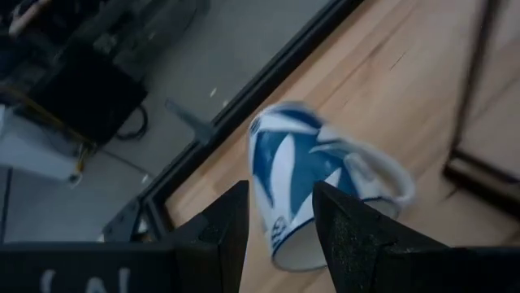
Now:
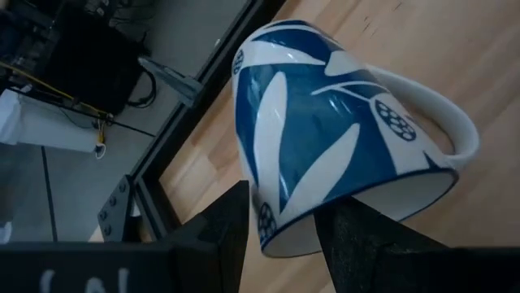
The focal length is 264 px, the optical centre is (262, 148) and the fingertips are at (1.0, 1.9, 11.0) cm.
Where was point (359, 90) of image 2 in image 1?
[337, 152]
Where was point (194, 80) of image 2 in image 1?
[212, 123]
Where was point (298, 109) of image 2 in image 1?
[301, 161]
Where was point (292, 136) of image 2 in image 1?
[297, 178]
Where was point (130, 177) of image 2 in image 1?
[140, 198]
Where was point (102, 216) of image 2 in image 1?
[108, 231]
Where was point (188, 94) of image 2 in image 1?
[206, 135]
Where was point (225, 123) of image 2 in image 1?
[231, 160]
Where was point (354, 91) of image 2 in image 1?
[334, 153]
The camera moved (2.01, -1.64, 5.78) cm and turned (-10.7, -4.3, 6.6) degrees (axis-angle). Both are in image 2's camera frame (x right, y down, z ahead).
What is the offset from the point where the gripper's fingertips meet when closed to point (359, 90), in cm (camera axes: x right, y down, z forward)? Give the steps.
Match in image 1: (337, 152)
Lens distortion: small
Corrected for the turn = (337, 152) rotated by (10.7, 4.3, -6.6) degrees = (358, 92)
Shift in y = 92 − 90 = 2 px, too small to triangulate
Depth ≈ 9.8 cm
Right of the camera = (x − centre x) × depth ÷ focal length = (359 − 262) × 9.8 ÷ 264 = 3.6 cm
Down from the camera = (y − centre y) × depth ÷ focal length = (90 − 148) × 9.8 ÷ 264 = -2.2 cm
Offset = (right, down, depth) − fingertips = (3.6, -2.2, 9.8) − (1.0, 1.9, 11.0) = (2.6, -4.1, -1.2) cm
If I closed now, would that point be between the fingertips? no
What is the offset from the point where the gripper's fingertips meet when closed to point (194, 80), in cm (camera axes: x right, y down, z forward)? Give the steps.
Match in image 1: (212, 123)
Lens distortion: small
Corrected for the turn = (212, 123) rotated by (10.7, 4.3, -6.6) degrees = (225, 77)
Shift in x = 225 − 194 = 31 px
Pixels from centre = 225 − 262 = -37 px
Depth = (focal length × move right − pixels from centre × move ahead) ÷ shift = (264 × 2.01 − (-37) × 5.78) ÷ 31 = (530.64 − (-213.86)) ÷ 31 = 744.5 ÷ 31 = 24.0 cm
Right of the camera = (x − centre x) × depth ÷ focal length = (194 − 262) × 24.0 ÷ 264 = -6.2 cm
Down from the camera = (y − centre y) × depth ÷ focal length = (80 − 148) × 24.0 ÷ 264 = -6.2 cm
Offset = (right, down, depth) − fingertips = (-6.2, -6.2, 24.0) − (1.0, 1.9, 11.0) = (-7.2, -8.1, 13.0) cm
If I closed now, would that point be between the fingertips? no
